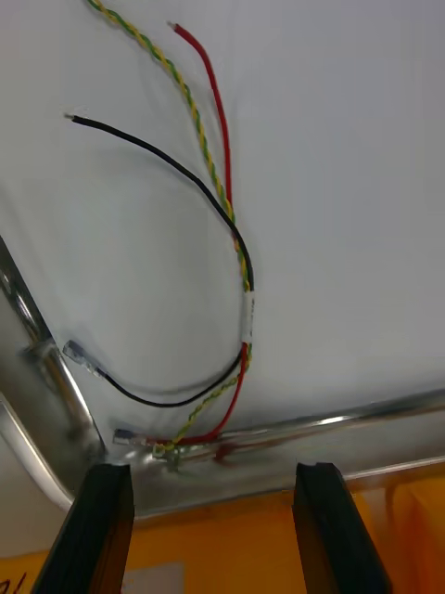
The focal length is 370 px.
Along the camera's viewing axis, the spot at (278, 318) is 15.7 centimetres out.
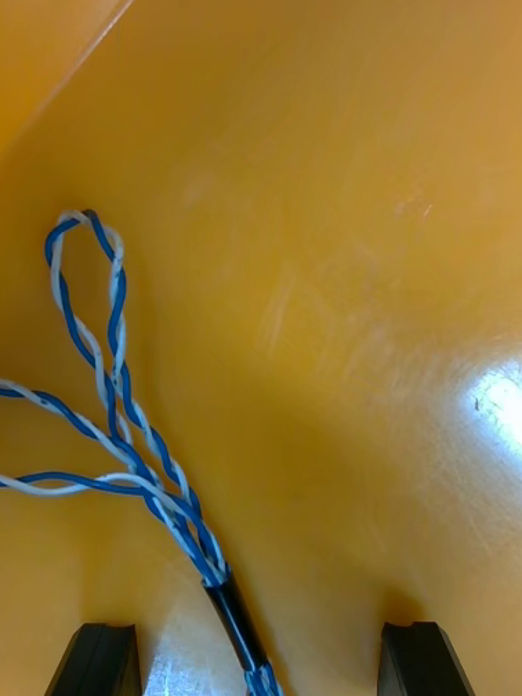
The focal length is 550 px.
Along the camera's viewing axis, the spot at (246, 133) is 8.2 centimetres out.
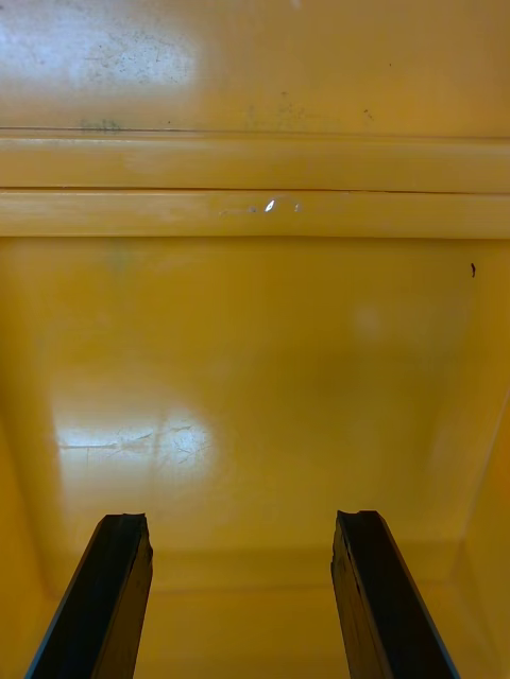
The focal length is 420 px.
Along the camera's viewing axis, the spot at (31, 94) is 17.9 centimetres out.
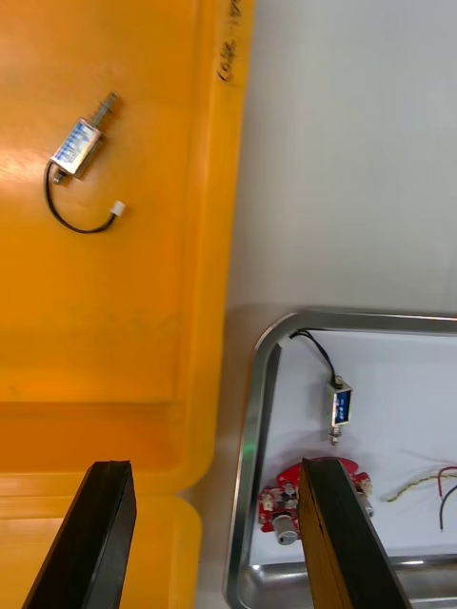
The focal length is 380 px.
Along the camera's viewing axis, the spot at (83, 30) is 20.9 centimetres out.
